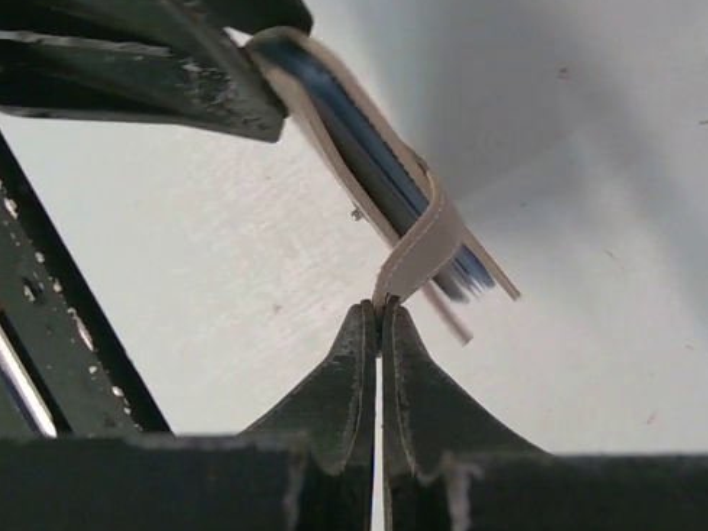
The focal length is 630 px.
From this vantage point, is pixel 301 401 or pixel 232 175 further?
pixel 232 175

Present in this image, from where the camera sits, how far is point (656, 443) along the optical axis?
252 mm

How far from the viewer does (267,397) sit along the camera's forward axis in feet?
1.00

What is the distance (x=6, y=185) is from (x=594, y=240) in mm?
294

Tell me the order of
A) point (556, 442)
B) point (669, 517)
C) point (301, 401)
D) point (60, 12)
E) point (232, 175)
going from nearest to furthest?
1. point (669, 517)
2. point (301, 401)
3. point (60, 12)
4. point (556, 442)
5. point (232, 175)

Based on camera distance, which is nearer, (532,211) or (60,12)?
(60,12)

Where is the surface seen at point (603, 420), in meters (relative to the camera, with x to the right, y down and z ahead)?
(0.105, 0.065, 0.258)

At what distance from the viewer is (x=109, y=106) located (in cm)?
17.4

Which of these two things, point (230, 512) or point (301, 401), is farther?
point (301, 401)

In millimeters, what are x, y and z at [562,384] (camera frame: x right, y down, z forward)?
(88, 50, 260)

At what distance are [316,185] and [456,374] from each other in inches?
4.09

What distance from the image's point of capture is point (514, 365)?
26.6cm

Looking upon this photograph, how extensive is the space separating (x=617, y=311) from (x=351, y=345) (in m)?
0.17

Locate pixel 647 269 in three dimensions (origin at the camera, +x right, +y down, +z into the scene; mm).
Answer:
(117, 2, 243)

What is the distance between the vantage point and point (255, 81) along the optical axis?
6.70 inches

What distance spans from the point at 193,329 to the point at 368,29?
0.539 ft

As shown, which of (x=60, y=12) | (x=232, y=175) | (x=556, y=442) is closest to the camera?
(x=60, y=12)

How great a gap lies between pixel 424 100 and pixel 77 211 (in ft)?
0.61

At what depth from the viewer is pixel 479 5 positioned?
0.25m

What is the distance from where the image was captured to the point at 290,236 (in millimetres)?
288

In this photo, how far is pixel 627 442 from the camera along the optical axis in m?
0.26

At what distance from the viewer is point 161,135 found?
0.30 meters

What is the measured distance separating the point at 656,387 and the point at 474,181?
0.11 metres
